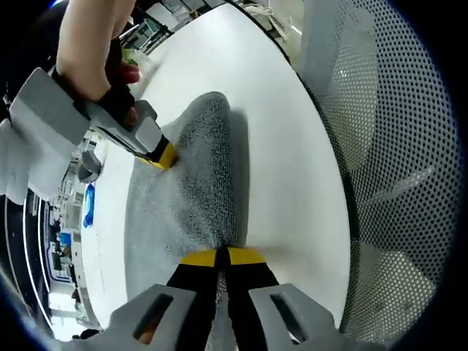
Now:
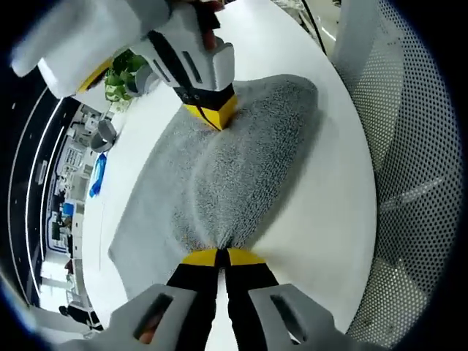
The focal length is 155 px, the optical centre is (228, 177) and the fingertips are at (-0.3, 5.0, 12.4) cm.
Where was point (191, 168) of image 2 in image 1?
[161, 204]
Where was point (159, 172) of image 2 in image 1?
[138, 220]
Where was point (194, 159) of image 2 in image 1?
[160, 198]
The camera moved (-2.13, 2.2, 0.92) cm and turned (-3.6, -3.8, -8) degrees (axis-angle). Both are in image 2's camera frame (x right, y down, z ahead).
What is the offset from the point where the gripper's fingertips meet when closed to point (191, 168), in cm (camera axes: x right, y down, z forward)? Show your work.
Same point in image 1: (161, 204)
Lens distortion: too large to triangulate
Depth by eye ≈ 16.1 cm
Right of the camera = (x - centre x) × depth / focal length = (191 - 228) × 16.1 / 155 = -3.8 cm
Down from the camera = (y - centre y) × depth / focal length = (168 - 177) × 16.1 / 155 = -0.9 cm
From the fingertips = (right, down, depth) - fingertips = (-3.8, -0.9, 16.1) - (-0.3, 5.0, 12.4) = (-3.5, -5.9, 3.7) cm
If I closed now, would that point be between the fingertips? no
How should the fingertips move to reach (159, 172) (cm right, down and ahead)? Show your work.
Same point in image 1: (138, 220)
Lens distortion: too large to triangulate
Depth by eye ≈ 19.1 cm
Right of the camera ≈ -9.2 cm
Down from the camera ≈ -0.6 cm
From the fingertips = (right, down, depth) - fingertips = (-9.2, -0.6, 19.1) - (-0.3, 5.0, 12.4) = (-8.9, -5.6, 6.7) cm
If I closed now, would that point be between the fingertips? no
